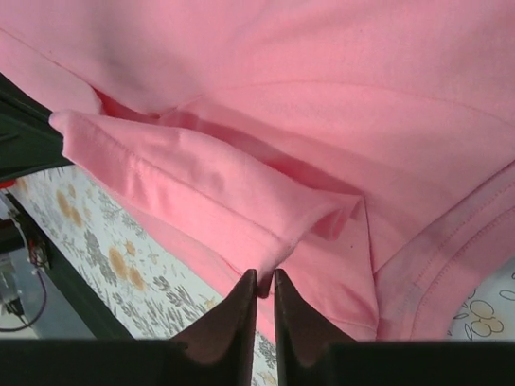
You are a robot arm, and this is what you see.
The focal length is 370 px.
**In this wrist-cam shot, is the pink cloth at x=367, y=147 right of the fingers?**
yes

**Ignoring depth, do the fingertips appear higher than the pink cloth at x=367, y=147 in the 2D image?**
No.

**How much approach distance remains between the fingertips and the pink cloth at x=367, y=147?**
2.4 in from the fingertips.

